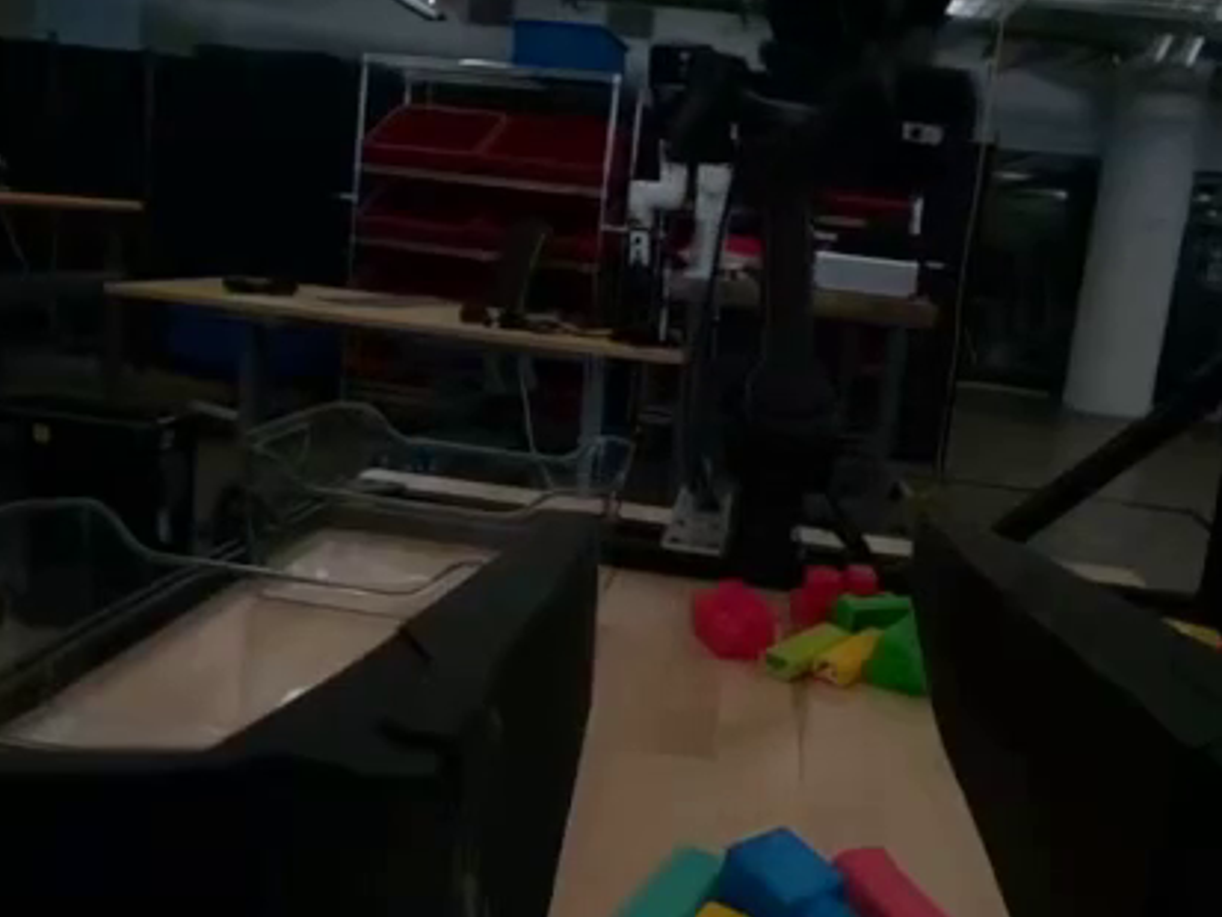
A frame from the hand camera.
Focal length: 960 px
Question: How wide is the red block located at (x=735, y=622), for grasping purposes?
Answer: 2.2 inches.

Question: How far away from the viewer does the small yellow plastic brick located at (x=838, y=664) sit?
Answer: 24.2 inches.

Question: Find the distance between the red block located at (x=735, y=622) and the camera.
Answer: 24.9 inches.

Question: How far from the small yellow plastic brick located at (x=838, y=664) is the red block located at (x=735, y=622)?
Answer: 2.8 inches.

